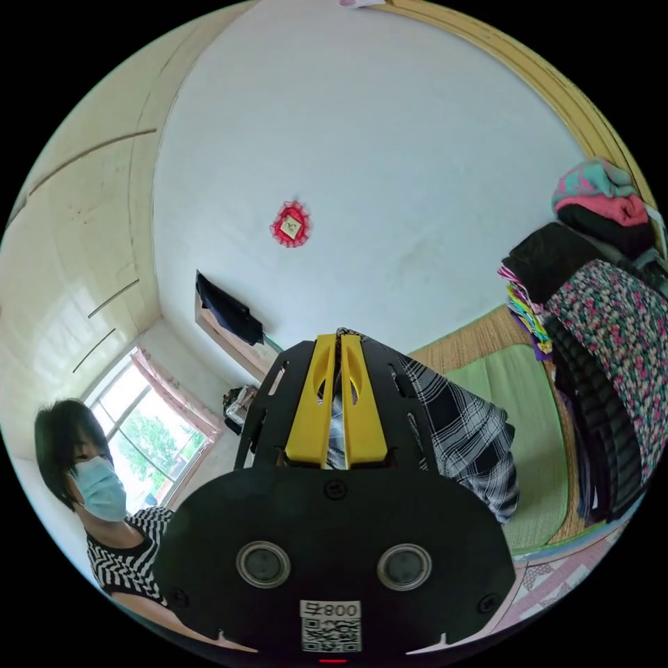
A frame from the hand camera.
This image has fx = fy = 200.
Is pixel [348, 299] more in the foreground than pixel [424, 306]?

No.

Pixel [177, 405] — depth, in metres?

2.91

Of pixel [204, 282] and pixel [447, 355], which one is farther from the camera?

pixel [204, 282]

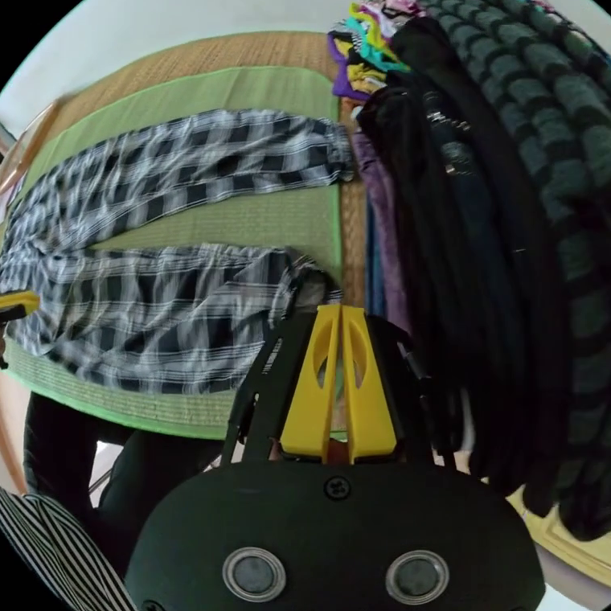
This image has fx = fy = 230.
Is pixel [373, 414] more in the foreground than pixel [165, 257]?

Yes.

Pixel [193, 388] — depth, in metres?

0.29

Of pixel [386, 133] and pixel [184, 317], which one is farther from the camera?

pixel [184, 317]

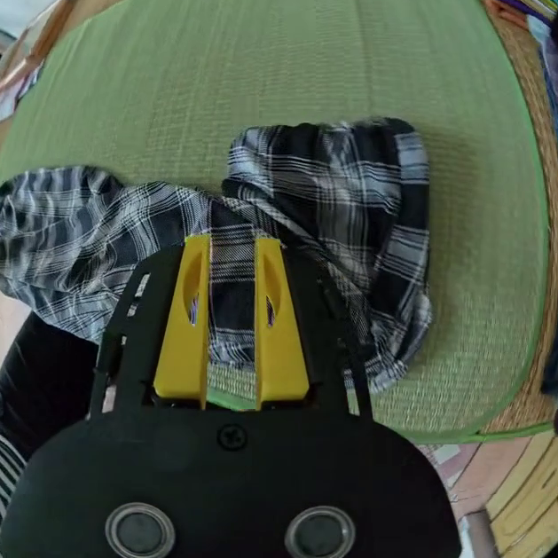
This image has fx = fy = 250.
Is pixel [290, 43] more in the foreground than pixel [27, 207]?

Yes.

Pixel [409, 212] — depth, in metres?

0.21

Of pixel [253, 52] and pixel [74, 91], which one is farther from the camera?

pixel [74, 91]

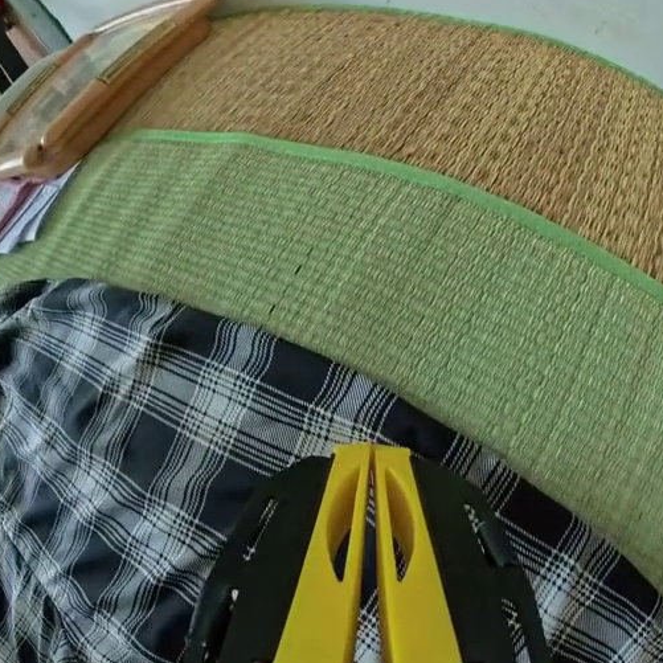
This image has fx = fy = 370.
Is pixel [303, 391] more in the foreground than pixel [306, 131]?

Yes.

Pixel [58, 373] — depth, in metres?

0.26

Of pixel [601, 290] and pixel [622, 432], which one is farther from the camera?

pixel [601, 290]

